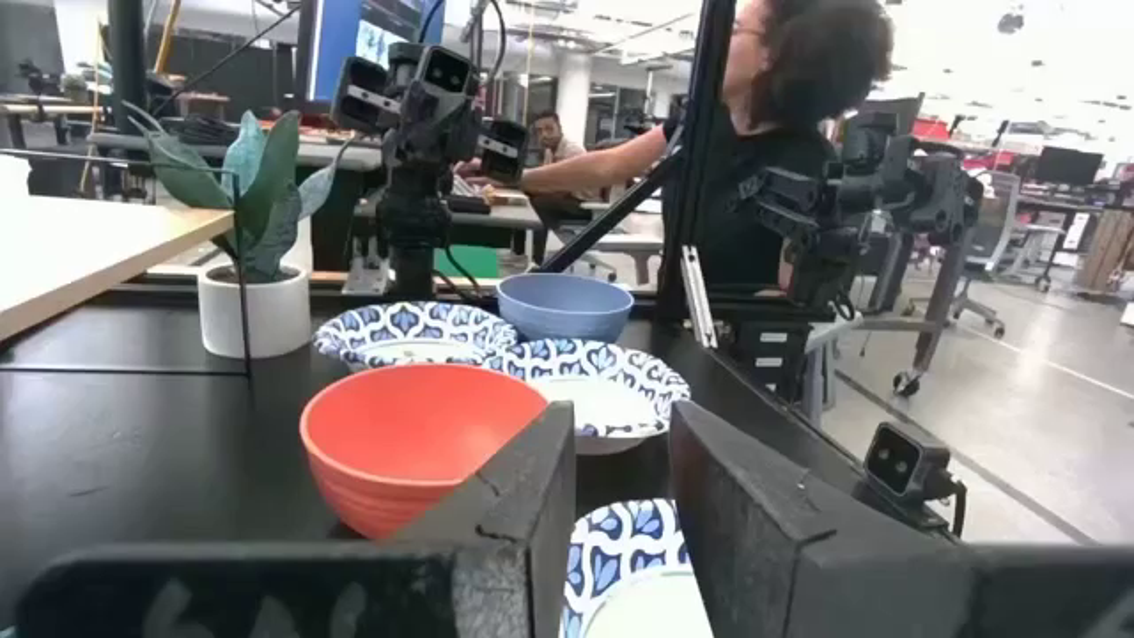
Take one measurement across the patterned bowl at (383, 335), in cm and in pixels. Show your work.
Actual size: about 18.6 cm
Opposite edges: (314, 340), (514, 328)
Size in pixels = sqrt((514 - 314)^2 + (340 - 328)^2) = 200 px
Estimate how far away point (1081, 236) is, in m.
4.110
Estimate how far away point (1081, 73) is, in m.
3.843
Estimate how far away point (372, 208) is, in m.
0.689
